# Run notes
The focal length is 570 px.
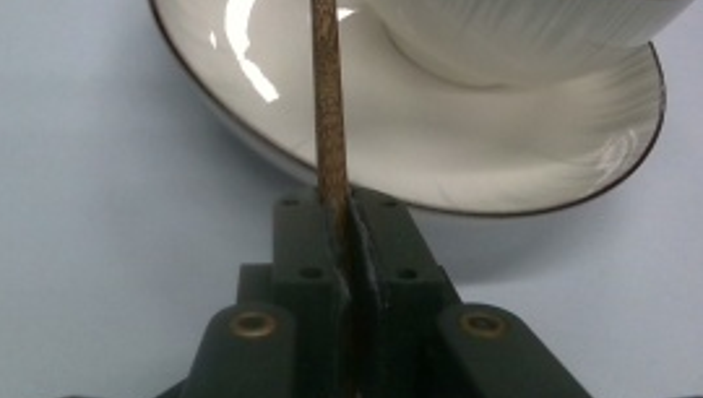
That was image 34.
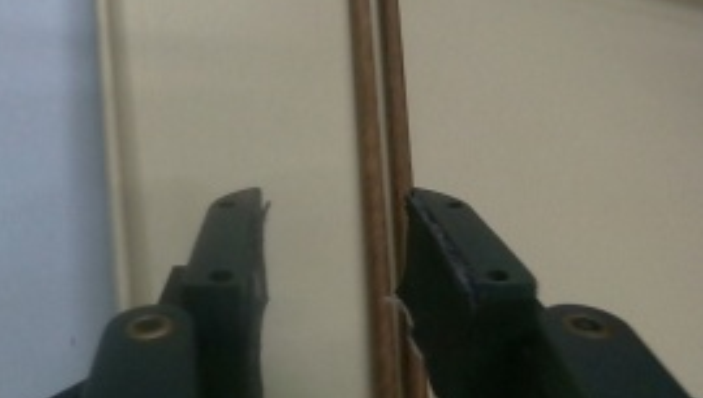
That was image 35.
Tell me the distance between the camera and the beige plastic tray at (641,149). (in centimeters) about 27 centimetres
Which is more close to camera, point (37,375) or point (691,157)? point (37,375)
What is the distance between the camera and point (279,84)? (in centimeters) about 18 centimetres
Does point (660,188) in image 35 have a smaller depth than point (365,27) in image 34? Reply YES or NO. NO
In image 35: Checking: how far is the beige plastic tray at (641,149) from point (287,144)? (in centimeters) about 18 centimetres
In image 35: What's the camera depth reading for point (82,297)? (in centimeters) about 12 centimetres
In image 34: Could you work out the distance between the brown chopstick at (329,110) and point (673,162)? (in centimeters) about 17 centimetres
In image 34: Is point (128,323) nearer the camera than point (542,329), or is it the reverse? point (128,323)
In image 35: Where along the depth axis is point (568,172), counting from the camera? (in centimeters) about 23 centimetres
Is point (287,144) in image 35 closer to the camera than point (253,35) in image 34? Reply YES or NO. YES
